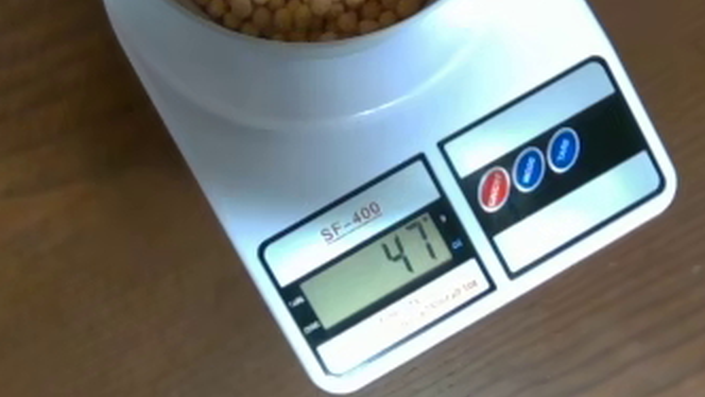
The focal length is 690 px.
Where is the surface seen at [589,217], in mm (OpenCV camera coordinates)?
(85, 7, 250)

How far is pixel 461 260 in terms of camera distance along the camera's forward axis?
0.805 feet

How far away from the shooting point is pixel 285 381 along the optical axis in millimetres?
255

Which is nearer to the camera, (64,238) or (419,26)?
(419,26)

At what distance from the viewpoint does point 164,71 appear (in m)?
0.224

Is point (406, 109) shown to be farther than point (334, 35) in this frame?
Yes

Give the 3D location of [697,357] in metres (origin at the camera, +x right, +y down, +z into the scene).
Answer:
(0.131, 0.061, 0.260)

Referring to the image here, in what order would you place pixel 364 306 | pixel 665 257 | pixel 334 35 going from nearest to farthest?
1. pixel 334 35
2. pixel 364 306
3. pixel 665 257

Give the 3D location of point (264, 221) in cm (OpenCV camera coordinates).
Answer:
(-3.1, 0.8, 23.9)

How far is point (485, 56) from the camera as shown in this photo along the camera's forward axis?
0.816 ft

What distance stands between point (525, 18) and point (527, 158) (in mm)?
50

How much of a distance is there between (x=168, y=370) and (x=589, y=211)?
0.541 feet

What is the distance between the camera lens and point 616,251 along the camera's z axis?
264 millimetres

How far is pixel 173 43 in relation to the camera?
219 millimetres

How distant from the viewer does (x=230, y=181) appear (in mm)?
240

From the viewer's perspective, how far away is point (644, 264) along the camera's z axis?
264mm

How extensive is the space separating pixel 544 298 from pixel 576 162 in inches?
2.07

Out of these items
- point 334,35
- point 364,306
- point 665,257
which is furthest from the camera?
point 665,257

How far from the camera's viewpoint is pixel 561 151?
24.9 centimetres

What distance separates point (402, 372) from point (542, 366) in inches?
2.09

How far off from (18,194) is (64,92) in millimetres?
43

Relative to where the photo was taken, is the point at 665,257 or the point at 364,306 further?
the point at 665,257

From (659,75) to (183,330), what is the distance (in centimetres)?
20.8
